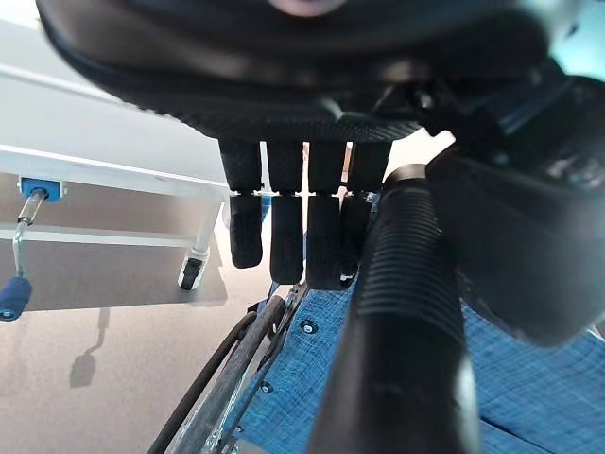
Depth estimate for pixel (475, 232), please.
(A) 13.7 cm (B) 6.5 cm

(B)

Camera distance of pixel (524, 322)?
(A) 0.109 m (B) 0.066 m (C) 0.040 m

(B)

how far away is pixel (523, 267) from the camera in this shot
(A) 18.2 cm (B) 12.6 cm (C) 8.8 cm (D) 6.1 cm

(D)

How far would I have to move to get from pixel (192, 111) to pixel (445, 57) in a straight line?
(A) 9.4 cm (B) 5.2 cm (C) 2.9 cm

(B)

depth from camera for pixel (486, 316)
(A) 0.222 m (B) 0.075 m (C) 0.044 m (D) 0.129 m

(B)

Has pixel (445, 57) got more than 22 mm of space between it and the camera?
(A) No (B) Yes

(B)

